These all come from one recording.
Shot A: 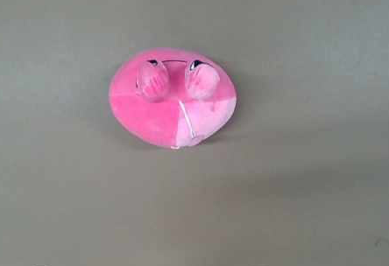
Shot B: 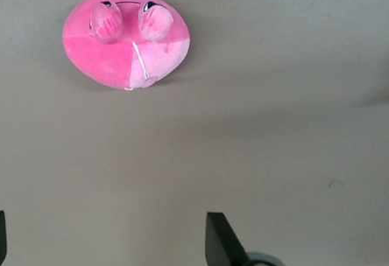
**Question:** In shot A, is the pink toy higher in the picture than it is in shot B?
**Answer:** no

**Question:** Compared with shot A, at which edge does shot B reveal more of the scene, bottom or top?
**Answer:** bottom

